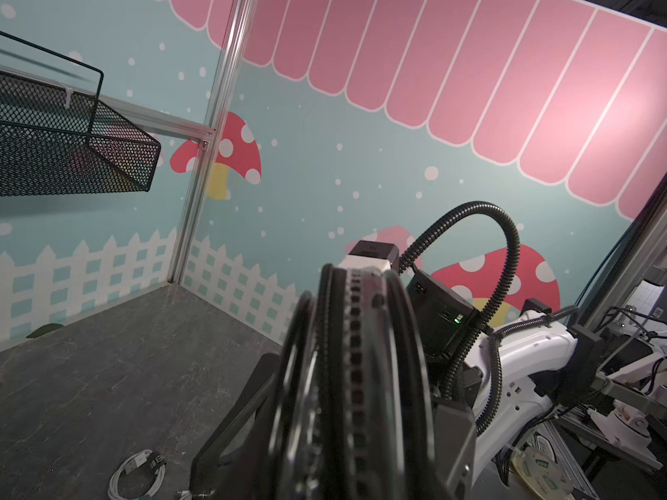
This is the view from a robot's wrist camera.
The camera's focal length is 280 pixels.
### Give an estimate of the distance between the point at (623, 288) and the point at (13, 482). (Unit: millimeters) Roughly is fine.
It comes to 1050 millimetres.

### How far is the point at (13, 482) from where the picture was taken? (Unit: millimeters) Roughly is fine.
Maybe 356 millimetres.

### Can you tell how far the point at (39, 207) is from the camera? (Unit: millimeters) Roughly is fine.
Depth: 485 millimetres.

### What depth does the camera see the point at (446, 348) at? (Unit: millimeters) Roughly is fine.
Depth: 232 millimetres.

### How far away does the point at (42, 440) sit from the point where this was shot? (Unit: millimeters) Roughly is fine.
403 millimetres from the camera.

